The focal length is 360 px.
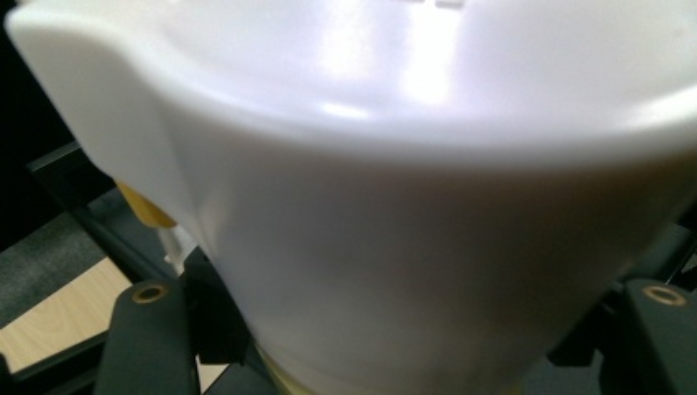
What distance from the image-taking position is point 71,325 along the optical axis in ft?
1.532

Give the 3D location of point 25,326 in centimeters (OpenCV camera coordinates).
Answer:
(-42.2, 17.0, 46.6)

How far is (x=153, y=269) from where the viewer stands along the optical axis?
0.184 m

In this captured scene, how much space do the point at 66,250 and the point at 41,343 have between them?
926mm

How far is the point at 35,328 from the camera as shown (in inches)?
18.29

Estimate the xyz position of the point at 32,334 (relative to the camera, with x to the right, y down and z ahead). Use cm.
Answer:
(-40.7, 17.8, 45.9)

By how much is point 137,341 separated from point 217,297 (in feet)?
0.064

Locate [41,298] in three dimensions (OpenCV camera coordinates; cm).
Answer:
(-94.3, 31.3, 109.4)

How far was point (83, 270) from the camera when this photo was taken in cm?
115.8

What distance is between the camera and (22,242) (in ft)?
3.927

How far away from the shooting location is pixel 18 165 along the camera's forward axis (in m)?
1.039

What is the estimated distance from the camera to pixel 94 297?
49.6cm

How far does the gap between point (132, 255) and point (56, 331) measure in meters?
0.404

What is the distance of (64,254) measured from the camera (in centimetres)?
118.3

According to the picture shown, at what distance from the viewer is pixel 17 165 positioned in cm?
103.4

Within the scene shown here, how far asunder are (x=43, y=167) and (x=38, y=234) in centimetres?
137.4
